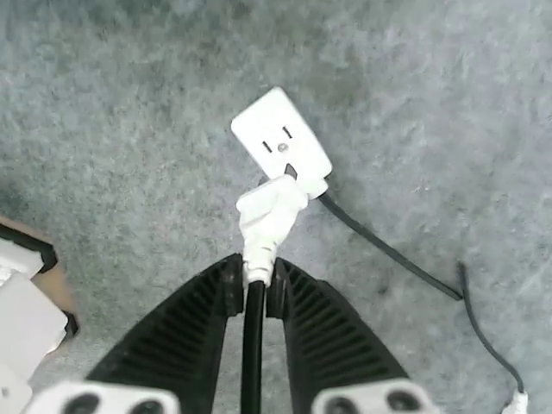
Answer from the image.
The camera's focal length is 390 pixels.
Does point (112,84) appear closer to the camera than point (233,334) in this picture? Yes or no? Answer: yes
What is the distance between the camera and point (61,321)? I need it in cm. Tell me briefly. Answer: Its depth is about 22.6 cm.
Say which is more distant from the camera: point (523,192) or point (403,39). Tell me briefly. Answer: Point (523,192) is the more distant one.
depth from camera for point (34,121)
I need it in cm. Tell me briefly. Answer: It's roughly 20.0 cm from the lens.
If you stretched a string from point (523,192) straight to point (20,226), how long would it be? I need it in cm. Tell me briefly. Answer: Straight line: 29.2 cm.
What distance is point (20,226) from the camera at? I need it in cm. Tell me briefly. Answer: 22.6 cm.
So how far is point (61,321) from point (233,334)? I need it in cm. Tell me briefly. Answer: Close to 10.4 cm.
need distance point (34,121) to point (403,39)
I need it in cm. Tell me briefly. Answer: Somewhere around 18.9 cm.
